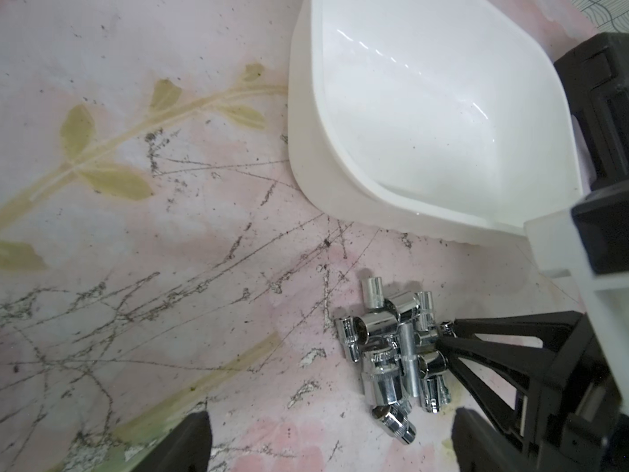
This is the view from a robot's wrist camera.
Question: For the white rounded-rectangular plastic storage box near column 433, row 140, what's the left/right correction for the gripper? No need to be exact.
Answer: 9 cm right.

Question: Would a 50 cm advance of the TCP along its approach vector fall short of the white rounded-rectangular plastic storage box? Answer yes or no.
Answer: No.

